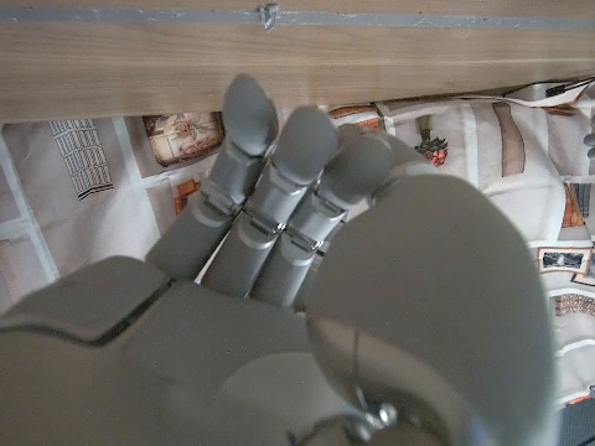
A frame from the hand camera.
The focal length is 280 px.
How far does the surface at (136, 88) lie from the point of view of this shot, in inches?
Roughly 14.7in from the viewpoint.
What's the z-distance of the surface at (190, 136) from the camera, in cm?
50.5cm or so.
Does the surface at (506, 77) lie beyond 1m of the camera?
No
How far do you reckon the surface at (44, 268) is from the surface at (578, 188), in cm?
They're about 119.2cm apart.
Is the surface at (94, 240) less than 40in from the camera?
Yes
